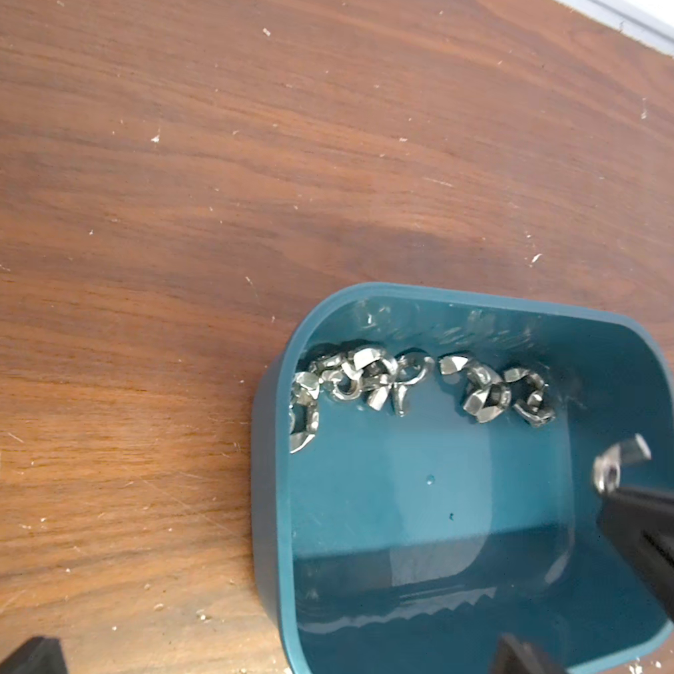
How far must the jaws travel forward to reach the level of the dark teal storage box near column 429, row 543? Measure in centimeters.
approx. 13.3cm
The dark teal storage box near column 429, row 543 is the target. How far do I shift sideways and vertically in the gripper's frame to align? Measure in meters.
0.090m to the right, then 0.101m down
